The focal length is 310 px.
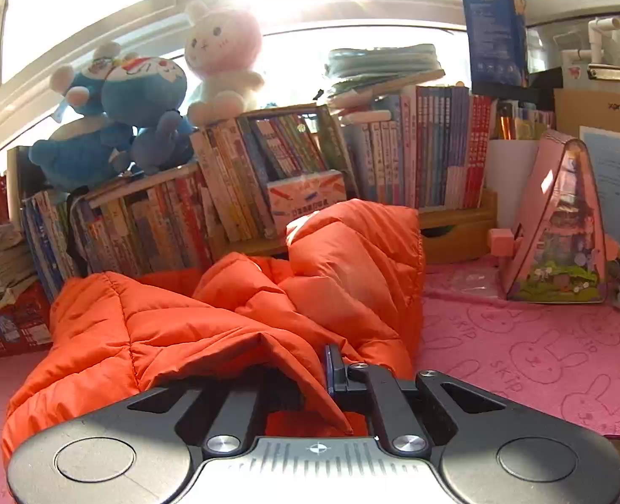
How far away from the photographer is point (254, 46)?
429 millimetres

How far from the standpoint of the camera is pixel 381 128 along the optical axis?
1.366 feet

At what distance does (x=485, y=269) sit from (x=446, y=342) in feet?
0.635

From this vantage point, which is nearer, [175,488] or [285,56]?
[175,488]

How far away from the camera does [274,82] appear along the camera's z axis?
474 millimetres

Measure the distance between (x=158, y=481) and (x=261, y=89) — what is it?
1.658 ft

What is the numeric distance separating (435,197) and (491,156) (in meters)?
0.134

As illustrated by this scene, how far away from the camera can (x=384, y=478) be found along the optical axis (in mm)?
43

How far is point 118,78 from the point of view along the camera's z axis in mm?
343

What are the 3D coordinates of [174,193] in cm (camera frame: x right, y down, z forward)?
(-21.2, -9.5, 45.9)

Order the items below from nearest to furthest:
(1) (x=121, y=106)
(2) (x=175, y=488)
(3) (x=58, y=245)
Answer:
1. (2) (x=175, y=488)
2. (1) (x=121, y=106)
3. (3) (x=58, y=245)

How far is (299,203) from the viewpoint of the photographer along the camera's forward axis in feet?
1.372

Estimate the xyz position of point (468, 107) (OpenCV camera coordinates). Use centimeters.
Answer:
(23.8, -22.6, 40.1)

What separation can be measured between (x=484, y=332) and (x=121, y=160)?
0.598 meters

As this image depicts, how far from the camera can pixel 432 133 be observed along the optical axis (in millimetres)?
422

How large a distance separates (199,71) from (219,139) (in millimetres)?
128

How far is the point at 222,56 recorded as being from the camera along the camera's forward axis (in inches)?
16.56

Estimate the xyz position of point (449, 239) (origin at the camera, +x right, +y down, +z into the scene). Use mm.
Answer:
(234, -25, 493)

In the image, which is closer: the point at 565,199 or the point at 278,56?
the point at 565,199

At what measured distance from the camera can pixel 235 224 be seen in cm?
48.4

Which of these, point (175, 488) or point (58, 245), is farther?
point (58, 245)

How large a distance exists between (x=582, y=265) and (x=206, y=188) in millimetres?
561

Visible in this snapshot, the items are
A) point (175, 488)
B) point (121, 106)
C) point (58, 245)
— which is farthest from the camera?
point (58, 245)
